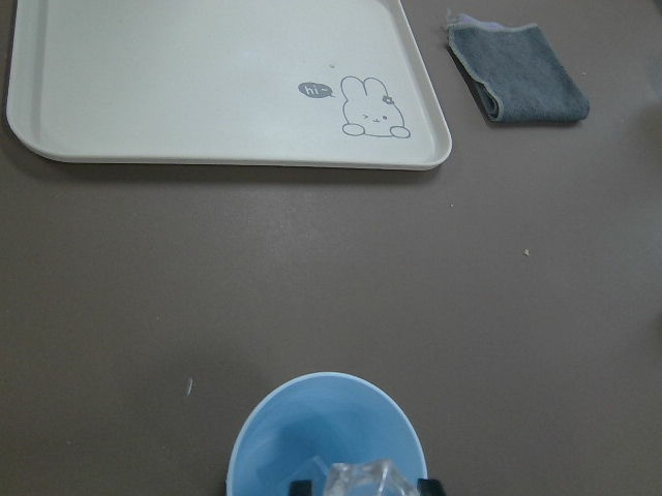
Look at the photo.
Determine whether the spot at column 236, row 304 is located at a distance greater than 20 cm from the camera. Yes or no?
yes
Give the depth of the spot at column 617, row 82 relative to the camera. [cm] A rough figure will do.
~54 cm
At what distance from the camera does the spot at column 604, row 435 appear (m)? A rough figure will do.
~0.32 m
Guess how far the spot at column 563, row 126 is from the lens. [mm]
~466 mm
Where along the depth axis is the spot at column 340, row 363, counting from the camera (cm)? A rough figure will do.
~28 cm
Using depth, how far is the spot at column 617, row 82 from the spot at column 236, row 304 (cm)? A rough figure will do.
~51 cm
